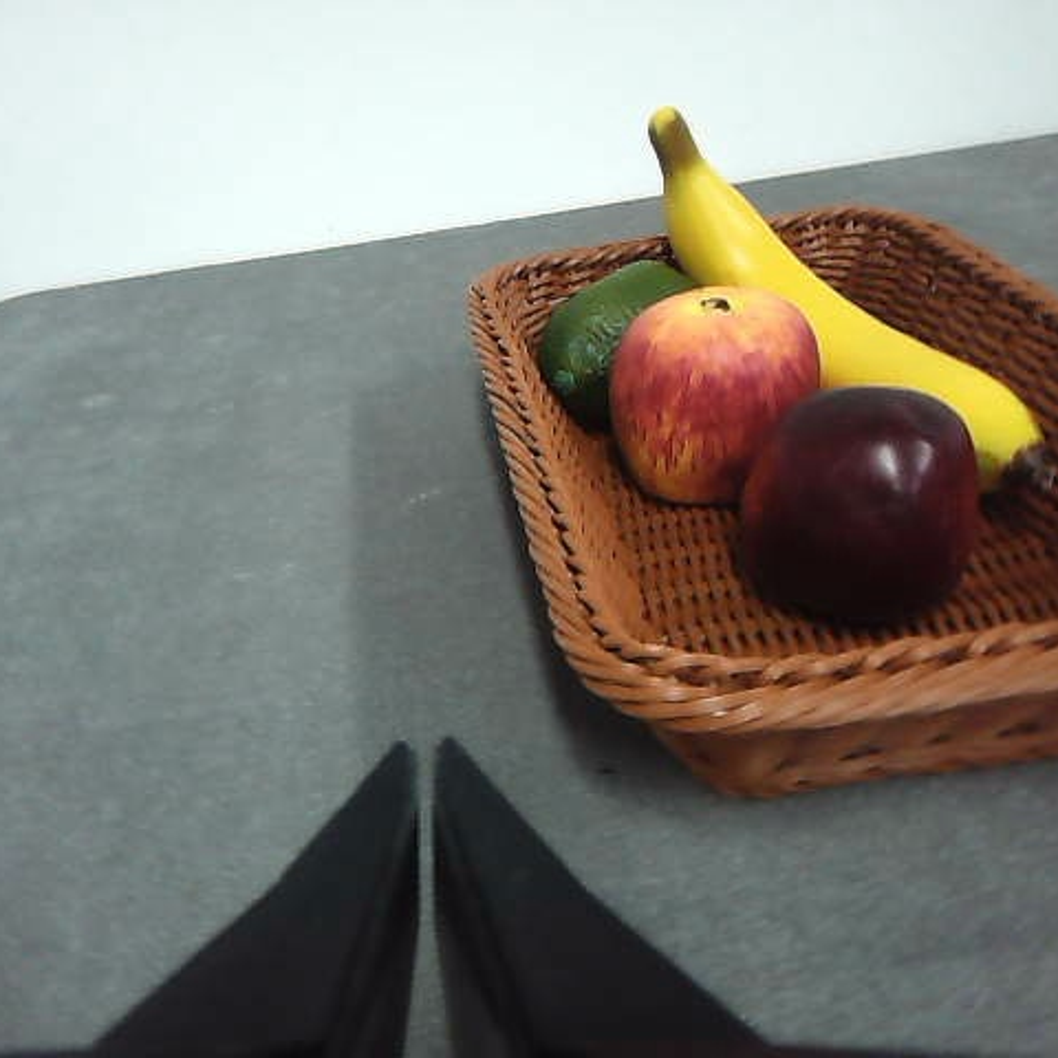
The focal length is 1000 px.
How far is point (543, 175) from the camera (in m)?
0.699
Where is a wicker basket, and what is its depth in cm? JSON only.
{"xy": [763, 706], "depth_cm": 20.4}
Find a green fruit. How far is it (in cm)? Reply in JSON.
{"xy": [598, 331], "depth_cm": 38.2}
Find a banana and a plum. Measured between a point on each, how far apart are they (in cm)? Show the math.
Banana: at (829, 309), depth ≈ 36.9 cm
Plum: at (856, 499), depth ≈ 27.1 cm
Offset across the image ≈ 7.9 cm
Depth offset = 36.9 − 27.1 = 9.8 cm
Distance = √(offset across the image² + depth offset²) = √(7.9² + 9.8²) = 12.6 cm
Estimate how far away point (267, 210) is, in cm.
69.1
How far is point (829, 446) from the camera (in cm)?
27.6
